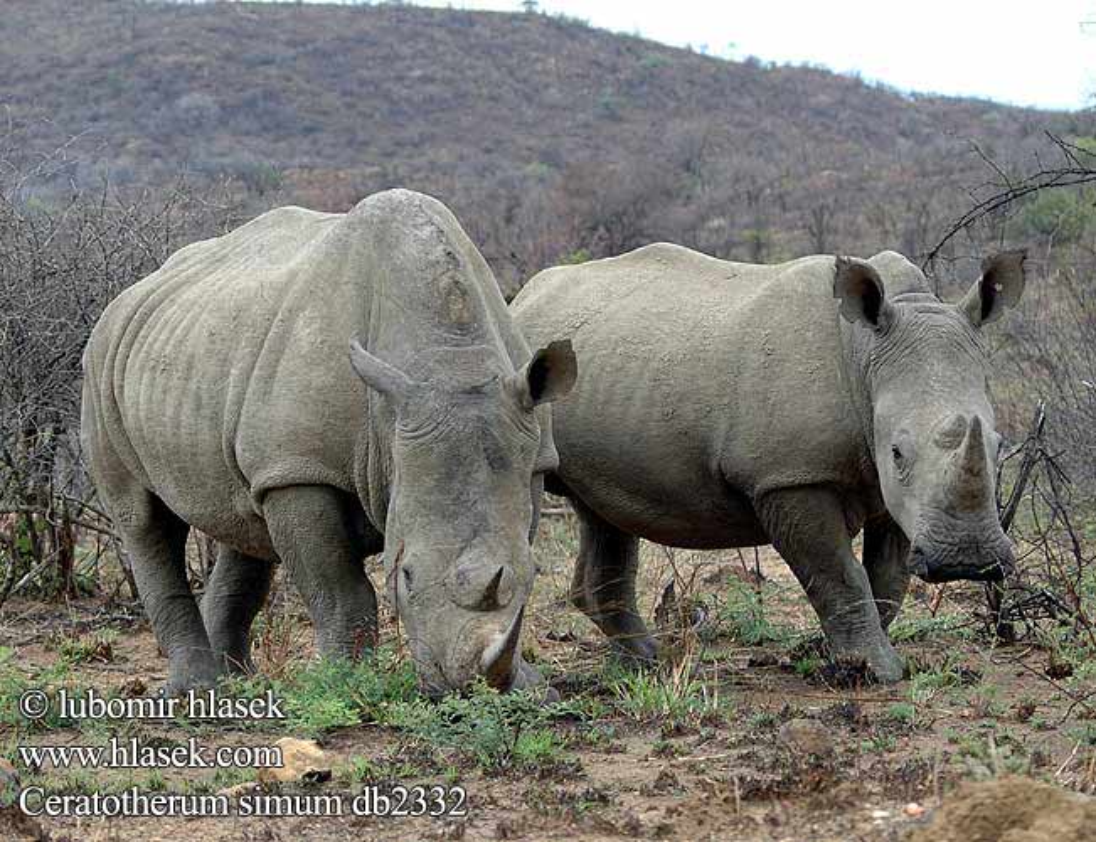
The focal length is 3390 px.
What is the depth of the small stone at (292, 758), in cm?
1015.6
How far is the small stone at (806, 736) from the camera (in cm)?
1028.9
